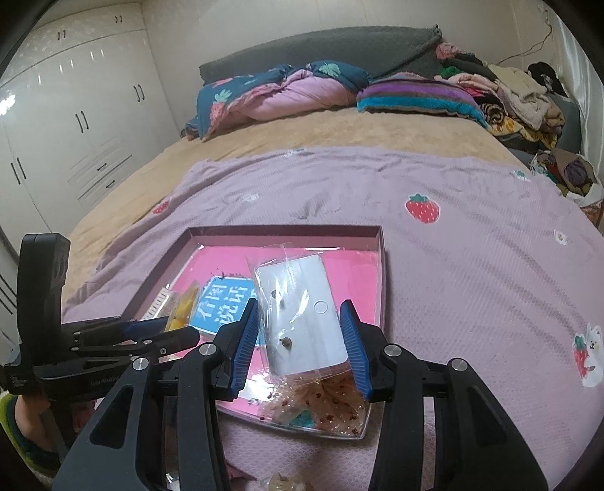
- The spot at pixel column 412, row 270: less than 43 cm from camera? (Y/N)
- Y
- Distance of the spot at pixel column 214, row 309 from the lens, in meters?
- I'd estimate 0.264 m.
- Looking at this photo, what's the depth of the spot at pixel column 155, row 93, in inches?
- About 73.9 in.
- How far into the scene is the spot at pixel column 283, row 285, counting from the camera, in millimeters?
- Its depth is about 128 mm.
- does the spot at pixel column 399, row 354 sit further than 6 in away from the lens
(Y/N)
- N
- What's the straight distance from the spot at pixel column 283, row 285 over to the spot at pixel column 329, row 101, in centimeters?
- Close to 120.3 cm.
